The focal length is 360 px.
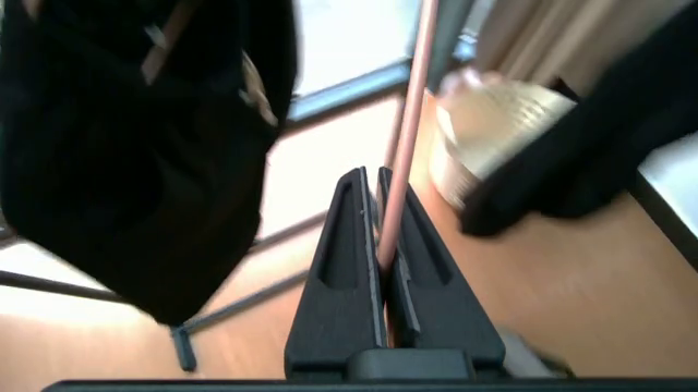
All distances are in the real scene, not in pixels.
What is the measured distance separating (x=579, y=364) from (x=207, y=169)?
127.2 cm

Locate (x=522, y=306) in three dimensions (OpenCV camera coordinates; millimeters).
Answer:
(597, 374, 1188)

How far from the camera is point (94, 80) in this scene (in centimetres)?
27.7

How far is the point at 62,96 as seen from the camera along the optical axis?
10.40 inches

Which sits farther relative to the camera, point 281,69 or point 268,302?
point 268,302

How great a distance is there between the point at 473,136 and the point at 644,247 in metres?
0.73

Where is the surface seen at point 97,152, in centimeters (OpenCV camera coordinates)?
(-20.9, -3.6, 29.8)

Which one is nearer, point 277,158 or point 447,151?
point 447,151

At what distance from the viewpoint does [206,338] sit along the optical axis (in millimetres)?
1129

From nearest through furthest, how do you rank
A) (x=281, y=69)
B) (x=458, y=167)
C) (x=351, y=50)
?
(x=281, y=69), (x=458, y=167), (x=351, y=50)

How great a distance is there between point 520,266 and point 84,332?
1463 millimetres

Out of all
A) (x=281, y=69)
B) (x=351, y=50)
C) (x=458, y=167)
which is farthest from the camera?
(x=351, y=50)

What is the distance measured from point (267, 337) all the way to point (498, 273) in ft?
2.67

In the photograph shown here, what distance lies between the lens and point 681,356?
1137 millimetres

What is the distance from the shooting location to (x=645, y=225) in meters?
1.31

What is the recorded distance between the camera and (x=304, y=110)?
138.3 centimetres

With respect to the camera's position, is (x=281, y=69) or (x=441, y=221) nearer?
(x=281, y=69)

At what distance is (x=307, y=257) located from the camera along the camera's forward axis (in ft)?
4.05

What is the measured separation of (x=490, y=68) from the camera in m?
1.41

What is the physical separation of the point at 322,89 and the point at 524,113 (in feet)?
2.46

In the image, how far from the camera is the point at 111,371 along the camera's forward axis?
3.526 ft

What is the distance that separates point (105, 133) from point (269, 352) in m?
0.99

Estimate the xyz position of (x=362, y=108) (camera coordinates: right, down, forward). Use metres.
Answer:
(0.070, -0.365, 1.480)
